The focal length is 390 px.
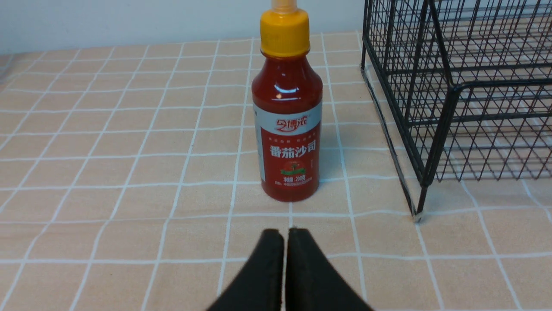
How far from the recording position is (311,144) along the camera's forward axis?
0.286 meters

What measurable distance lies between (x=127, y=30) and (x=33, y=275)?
1.252 ft

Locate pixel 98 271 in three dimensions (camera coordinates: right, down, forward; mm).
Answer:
(-126, 79, 277)

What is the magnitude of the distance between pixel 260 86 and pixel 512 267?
0.211m

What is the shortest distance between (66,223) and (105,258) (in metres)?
0.054

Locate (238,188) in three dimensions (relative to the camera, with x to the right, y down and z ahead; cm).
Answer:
(-3.4, 2.4, 33.3)

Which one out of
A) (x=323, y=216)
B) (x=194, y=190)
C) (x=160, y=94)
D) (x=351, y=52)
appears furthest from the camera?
(x=351, y=52)

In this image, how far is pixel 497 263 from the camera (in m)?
0.269

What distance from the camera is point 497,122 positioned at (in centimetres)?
38.3

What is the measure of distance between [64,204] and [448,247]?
305mm

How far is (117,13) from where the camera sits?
53.4 cm

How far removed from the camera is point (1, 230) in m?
0.307

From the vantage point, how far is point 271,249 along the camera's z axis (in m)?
0.099

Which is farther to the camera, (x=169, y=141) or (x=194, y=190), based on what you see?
(x=169, y=141)

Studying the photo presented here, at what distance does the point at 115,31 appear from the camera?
1.802 ft

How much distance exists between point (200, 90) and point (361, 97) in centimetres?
18.5

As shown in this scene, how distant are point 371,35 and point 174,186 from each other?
0.279 m

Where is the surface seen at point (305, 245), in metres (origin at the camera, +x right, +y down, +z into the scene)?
(0.007, 0.022, 0.102)

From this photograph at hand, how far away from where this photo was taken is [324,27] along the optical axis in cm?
55.8

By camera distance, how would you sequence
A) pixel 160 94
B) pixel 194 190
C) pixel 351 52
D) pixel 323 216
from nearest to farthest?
1. pixel 323 216
2. pixel 194 190
3. pixel 160 94
4. pixel 351 52

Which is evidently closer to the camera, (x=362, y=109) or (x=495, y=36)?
(x=362, y=109)

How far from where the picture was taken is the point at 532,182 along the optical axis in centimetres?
32.2
